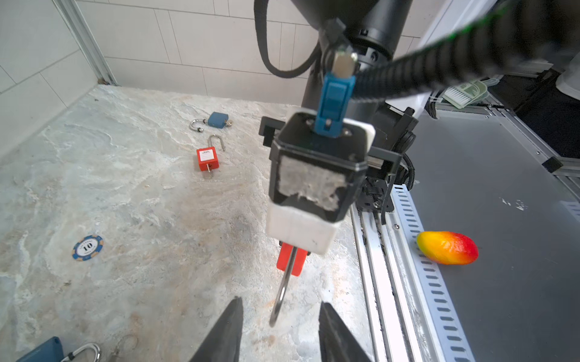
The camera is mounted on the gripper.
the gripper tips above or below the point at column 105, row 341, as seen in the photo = Above.
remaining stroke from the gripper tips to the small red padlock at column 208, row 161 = 0.343 metres.
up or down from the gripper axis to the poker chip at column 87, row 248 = Down.
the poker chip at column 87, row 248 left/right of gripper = Left.
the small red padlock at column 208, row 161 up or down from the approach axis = Down.
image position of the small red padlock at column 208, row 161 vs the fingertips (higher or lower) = Higher.
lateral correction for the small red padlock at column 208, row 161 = Left.
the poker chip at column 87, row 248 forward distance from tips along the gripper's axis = 0.190 metres.
